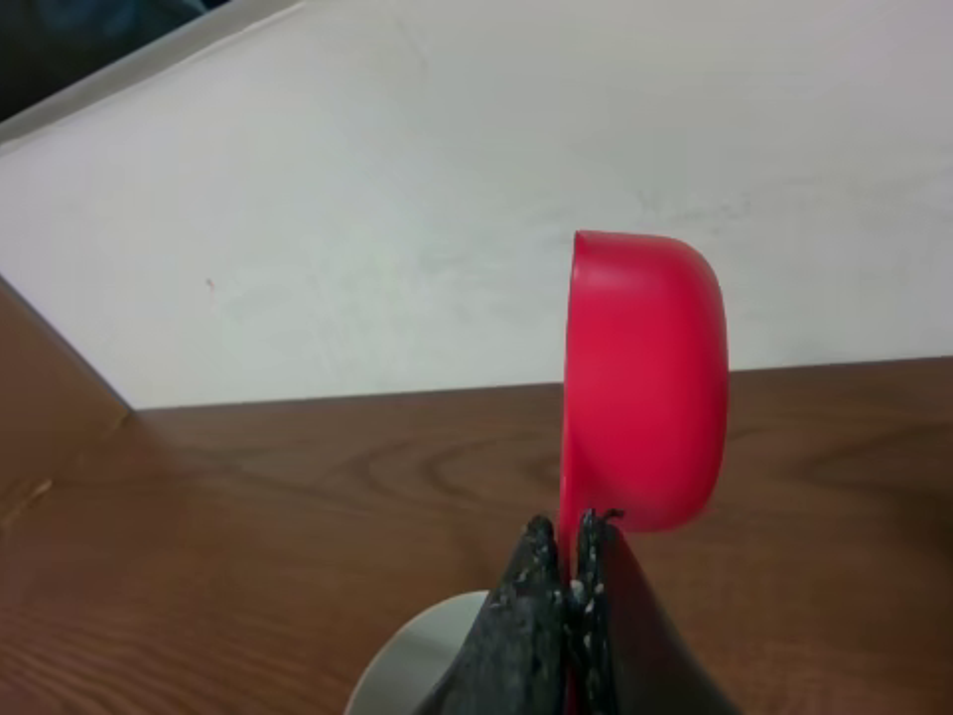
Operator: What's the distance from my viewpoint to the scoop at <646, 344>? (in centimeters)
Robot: It's 10.3 cm away.
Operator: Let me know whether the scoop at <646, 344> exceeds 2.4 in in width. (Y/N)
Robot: N.
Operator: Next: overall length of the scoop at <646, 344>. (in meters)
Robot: 0.051 m or so.
